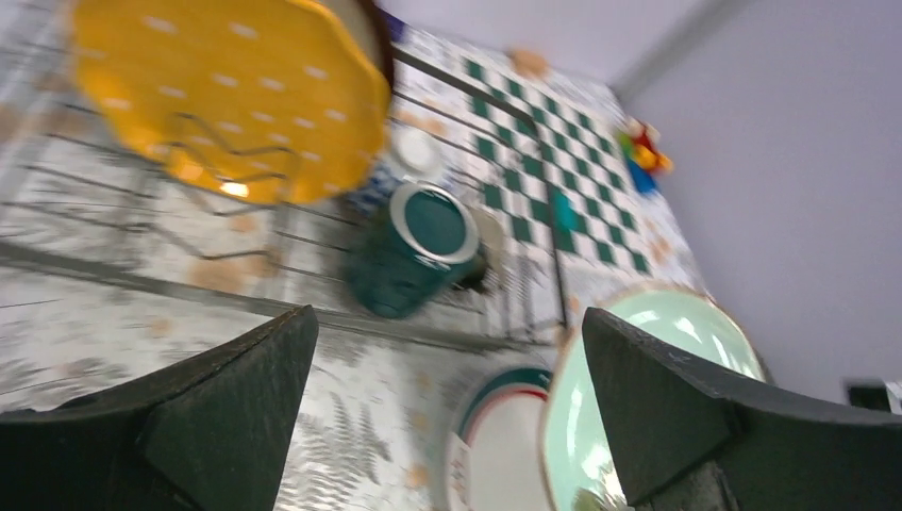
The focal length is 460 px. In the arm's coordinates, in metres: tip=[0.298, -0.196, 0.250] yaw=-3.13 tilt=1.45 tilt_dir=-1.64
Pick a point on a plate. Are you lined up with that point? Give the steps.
Plate: pixel (668, 311)
Where the gripper would land, going straight down: (275, 438)
Gap right in the image ≈ 0.204 m
Gap up in the image ≈ 0.072 m
Image right, in the arm's axes = (cos(yaw), sin(yaw)) = (cos(-3.13), sin(-3.13)) = (-1.000, -0.012)
Image up, in the arm's axes = (-sin(yaw), cos(yaw)) = (0.012, -1.000)
Move = gap right × image right + gap up × image up = 0.204 × (-1.000, -0.012) + 0.072 × (0.012, -1.000) = (-0.203, -0.074) m
Target = tip + move = (0.298, -0.196) + (-0.203, -0.074) = (0.095, -0.270) m
Distance to move = √((-0.203)² + (-0.074)²) = 0.216 m
Lined up (within 0.02 m)? 0.216 ≥ 0.02, so no
